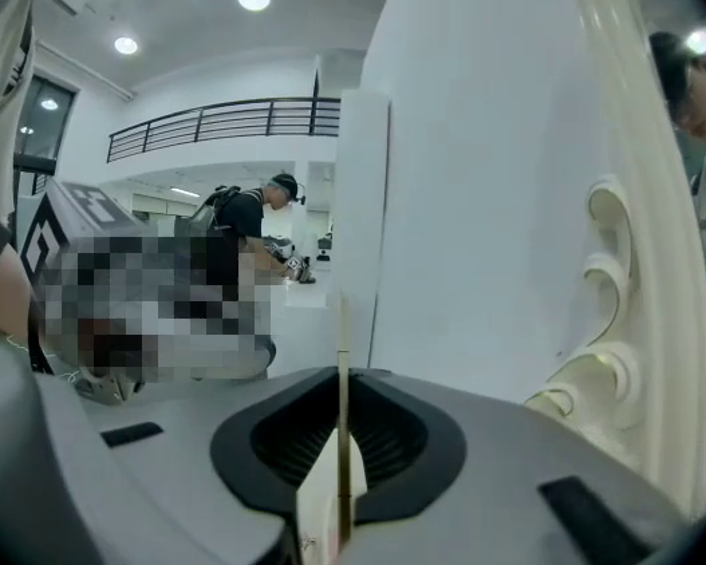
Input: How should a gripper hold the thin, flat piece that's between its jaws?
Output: Gently, by its flat sides
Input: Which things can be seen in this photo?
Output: A person, a railing, ceiling lights, a white panel, curled cream trim and a gripper
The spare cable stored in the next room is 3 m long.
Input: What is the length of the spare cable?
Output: 3 m
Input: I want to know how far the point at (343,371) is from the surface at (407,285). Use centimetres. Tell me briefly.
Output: Somewhere around 55.3 centimeters.
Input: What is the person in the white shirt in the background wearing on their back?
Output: The shirt is black; they're wearing a backpack
